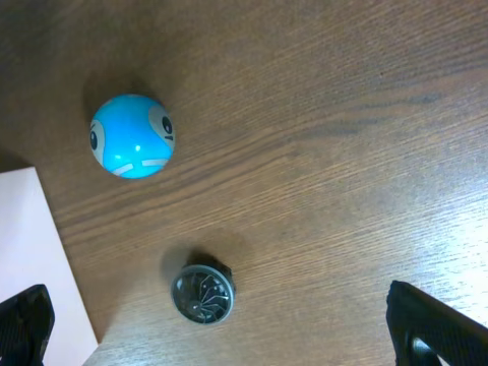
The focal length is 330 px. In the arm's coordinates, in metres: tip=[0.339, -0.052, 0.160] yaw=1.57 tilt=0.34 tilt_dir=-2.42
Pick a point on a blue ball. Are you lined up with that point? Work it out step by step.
Blue ball: pixel (130, 133)
Spot straight below the gripper: (261, 188)
Gap right in the image ≈ -0.082 m
Gap up in the image ≈ 0.044 m
Image right, in the arm's axes = (cos(yaw), sin(yaw)) = (cos(1.57), sin(1.57)) = (0.001, 1.000)
Image up, in the arm's axes = (-sin(yaw), cos(yaw)) = (-1.000, 0.001)
Move = gap right × image right + gap up × image up = -0.082 × (0.001, 1.000) + 0.044 × (-1.000, 0.001) = (-0.044, -0.082) m
Goal = tip + move = (0.339, -0.052) + (-0.044, -0.082) = (0.295, -0.134) m
Length of the move = √((-0.044)² + (-0.082)²) = 0.093 m
Lined up (within 0.02 m)? 0.093 ≥ 0.02, so no
